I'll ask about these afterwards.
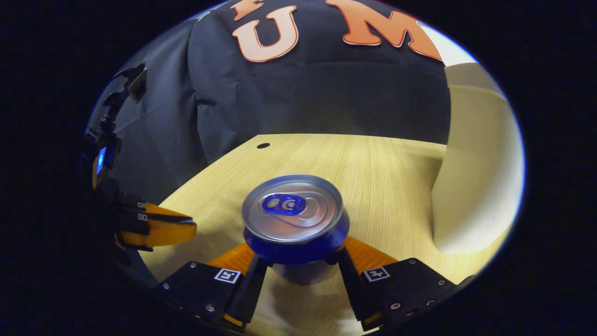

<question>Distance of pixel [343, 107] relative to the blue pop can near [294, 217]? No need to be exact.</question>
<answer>0.52 m.</answer>
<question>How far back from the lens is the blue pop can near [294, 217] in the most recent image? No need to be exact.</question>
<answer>0.08 m.</answer>
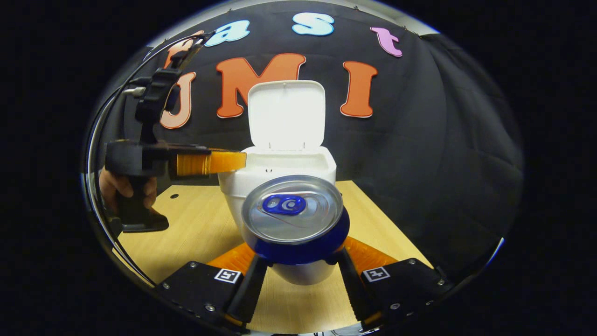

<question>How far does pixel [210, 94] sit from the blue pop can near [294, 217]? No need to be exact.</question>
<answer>0.65 m.</answer>
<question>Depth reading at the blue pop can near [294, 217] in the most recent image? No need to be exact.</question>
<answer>0.08 m.</answer>
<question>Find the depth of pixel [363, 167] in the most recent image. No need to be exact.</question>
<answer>0.71 m.</answer>
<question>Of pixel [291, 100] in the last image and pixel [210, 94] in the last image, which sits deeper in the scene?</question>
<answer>Pixel [210, 94] in the last image.</answer>
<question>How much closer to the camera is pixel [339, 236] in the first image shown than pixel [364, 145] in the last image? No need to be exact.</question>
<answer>0.55 m.</answer>
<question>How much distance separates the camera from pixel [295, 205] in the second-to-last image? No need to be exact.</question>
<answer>0.08 m.</answer>
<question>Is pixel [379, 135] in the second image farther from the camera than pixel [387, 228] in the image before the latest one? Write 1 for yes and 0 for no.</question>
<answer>1</answer>
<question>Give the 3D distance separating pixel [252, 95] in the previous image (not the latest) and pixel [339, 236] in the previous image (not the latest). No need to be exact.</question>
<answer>0.70 m.</answer>
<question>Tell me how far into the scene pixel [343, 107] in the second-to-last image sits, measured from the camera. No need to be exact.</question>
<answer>0.48 m.</answer>
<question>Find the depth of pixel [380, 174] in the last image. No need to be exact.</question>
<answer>0.70 m.</answer>
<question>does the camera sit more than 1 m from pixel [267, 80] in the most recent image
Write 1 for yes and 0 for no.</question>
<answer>0</answer>
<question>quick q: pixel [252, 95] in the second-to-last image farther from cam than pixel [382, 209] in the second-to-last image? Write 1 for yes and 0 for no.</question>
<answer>1</answer>
